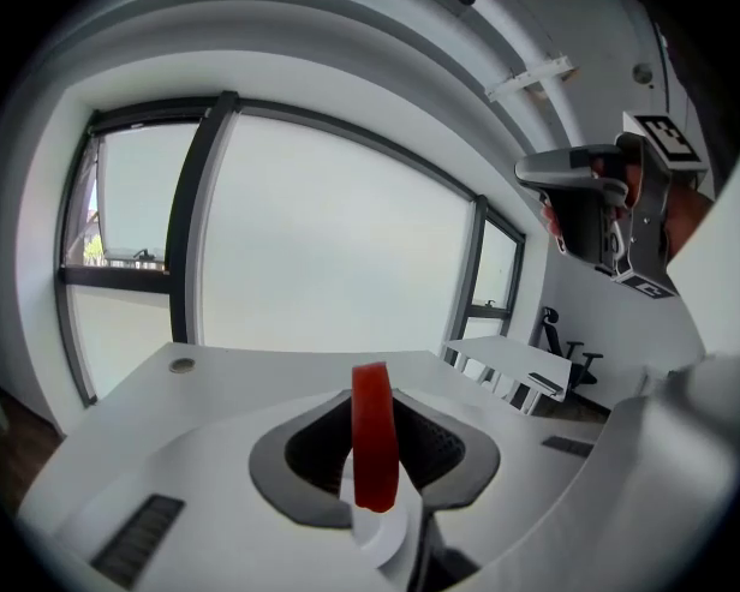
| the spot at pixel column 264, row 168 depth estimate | 66.3 cm |
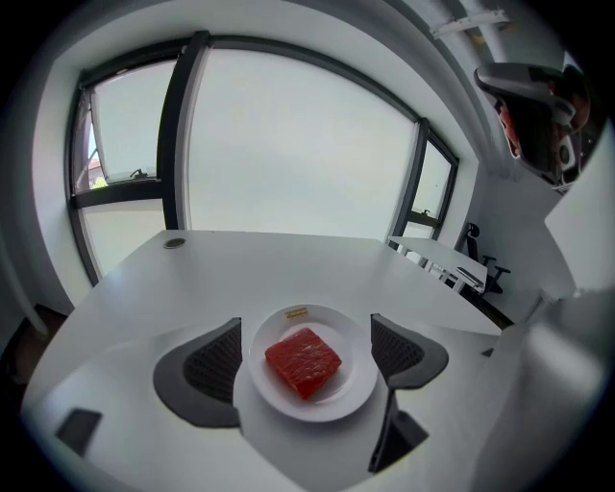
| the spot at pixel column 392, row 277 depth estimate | 37.8 cm |
